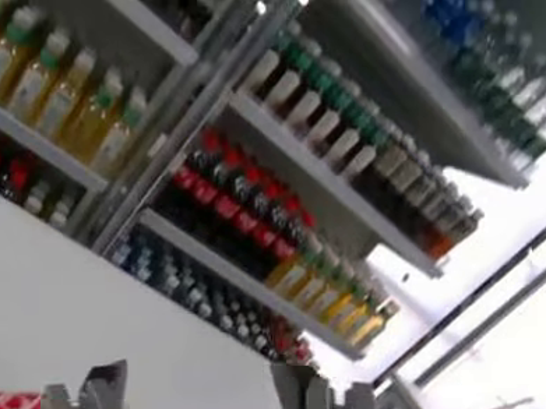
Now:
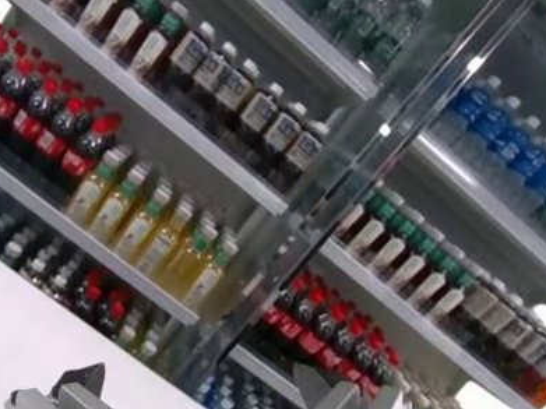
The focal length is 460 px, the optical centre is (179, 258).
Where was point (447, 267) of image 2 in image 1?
[362, 124]
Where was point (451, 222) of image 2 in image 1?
[370, 82]
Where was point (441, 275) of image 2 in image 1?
[356, 132]
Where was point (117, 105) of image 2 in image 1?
out of view
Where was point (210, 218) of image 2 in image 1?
[115, 72]
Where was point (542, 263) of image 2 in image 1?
[450, 119]
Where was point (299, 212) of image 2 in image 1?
[209, 62]
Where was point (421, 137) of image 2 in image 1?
out of view
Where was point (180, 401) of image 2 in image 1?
[67, 246]
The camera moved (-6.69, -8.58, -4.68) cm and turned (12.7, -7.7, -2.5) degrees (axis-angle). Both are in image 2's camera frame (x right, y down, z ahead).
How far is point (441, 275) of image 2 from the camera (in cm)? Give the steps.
Match in image 1: (356, 132)
Lens distortion: small
Without the rotation = (356, 132) rotated by (-12.7, 7.7, 2.5) degrees = (427, 242)
Parallax in y = 242 - 275 = -33 px
Pixels from centre = 242 - 258 = -16 px
Depth = (focal length * move down - pixels from centre * move ahead) / parallax = (460 * (-8.58) - (-16) * (-4.68)) / (-33) = (-3946.8 - 74.88) / (-33) = -4021.68 / (-33) = 121.9 cm
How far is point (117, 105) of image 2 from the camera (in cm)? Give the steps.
Match in image 1: out of view, so can't triangulate
Depth: about 134.9 cm
